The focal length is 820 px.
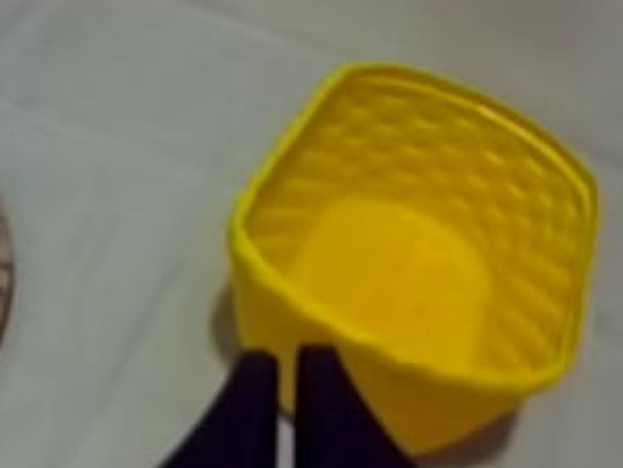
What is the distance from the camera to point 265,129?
0.592 meters

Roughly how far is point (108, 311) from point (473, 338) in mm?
224

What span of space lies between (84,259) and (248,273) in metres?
0.155

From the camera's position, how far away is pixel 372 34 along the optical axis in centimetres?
66.7

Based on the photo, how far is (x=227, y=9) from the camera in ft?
2.234

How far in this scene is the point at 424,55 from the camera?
2.188ft

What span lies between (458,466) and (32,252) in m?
0.280

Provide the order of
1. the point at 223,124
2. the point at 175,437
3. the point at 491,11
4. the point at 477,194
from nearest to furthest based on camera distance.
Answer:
the point at 175,437 < the point at 477,194 < the point at 223,124 < the point at 491,11

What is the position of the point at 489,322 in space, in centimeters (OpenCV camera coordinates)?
(11.3, 5.6, 50.8)

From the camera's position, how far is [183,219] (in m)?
0.517

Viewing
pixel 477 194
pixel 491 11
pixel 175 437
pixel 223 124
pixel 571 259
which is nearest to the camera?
pixel 175 437

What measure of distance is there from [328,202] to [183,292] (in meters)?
0.120

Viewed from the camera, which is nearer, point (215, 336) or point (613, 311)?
point (215, 336)

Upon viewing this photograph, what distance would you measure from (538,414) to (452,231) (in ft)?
0.469

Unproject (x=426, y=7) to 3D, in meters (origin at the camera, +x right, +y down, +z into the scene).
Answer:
(0.094, -0.184, 0.641)

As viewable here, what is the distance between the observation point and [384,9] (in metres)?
0.651

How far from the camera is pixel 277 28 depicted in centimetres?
67.9

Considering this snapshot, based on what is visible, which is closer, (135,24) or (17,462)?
(17,462)

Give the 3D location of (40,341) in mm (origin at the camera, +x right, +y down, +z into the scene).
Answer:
(-151, 60, 435)

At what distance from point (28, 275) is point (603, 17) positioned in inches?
18.43

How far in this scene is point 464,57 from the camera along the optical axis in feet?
2.161

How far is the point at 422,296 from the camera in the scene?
0.519 m

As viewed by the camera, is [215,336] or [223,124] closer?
[215,336]
